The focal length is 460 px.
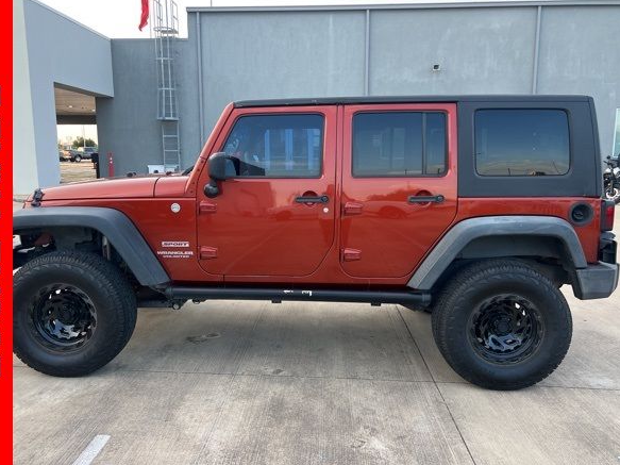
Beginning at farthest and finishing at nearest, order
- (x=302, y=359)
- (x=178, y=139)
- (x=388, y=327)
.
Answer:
1. (x=178, y=139)
2. (x=388, y=327)
3. (x=302, y=359)

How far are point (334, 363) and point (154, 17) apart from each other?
50.2 ft

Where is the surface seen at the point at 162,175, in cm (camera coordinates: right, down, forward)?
(-134, -52, 412)

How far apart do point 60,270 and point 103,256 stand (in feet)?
1.34

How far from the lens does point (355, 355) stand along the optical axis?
386cm

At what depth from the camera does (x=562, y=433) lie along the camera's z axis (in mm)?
2818

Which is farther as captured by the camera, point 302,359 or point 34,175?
point 34,175

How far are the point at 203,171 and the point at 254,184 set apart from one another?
0.40 metres

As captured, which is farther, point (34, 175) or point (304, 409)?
point (34, 175)

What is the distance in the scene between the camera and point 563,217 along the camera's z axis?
10.6 feet

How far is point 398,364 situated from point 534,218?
152cm

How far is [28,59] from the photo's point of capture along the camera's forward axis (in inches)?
467

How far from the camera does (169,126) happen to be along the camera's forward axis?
16173mm

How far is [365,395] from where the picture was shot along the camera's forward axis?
10.6 ft

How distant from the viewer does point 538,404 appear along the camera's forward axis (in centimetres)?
314

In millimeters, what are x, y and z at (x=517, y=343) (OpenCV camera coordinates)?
(1495, 797, 3338)

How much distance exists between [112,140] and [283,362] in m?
15.3

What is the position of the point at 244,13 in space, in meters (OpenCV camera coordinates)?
(-2.21, -7.35, 15.25)

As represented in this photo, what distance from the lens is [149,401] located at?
3.09m

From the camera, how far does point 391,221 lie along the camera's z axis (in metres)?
3.30

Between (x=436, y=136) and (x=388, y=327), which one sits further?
(x=388, y=327)

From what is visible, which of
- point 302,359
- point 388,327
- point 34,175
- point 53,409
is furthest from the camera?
point 34,175

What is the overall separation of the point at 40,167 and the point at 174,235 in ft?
37.2
